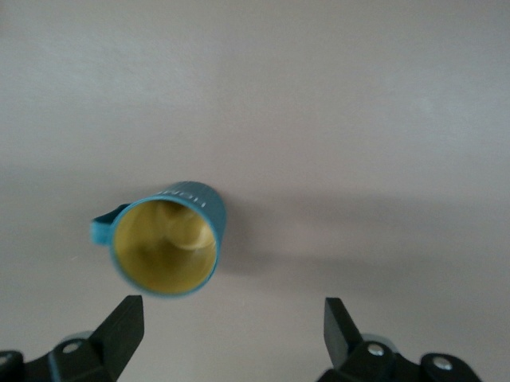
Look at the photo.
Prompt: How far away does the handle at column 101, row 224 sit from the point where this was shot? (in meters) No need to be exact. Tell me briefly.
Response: Roughly 0.25 m from the viewpoint.

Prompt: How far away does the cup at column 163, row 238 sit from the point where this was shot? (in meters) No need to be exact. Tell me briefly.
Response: Roughly 0.32 m from the viewpoint.

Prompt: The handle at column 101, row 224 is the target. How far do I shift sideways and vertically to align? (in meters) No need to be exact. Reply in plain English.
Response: 0.11 m left and 0.02 m up to line up with the handle at column 101, row 224.

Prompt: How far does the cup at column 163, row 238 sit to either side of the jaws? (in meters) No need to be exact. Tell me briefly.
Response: Roughly 0.09 m left for the cup at column 163, row 238.

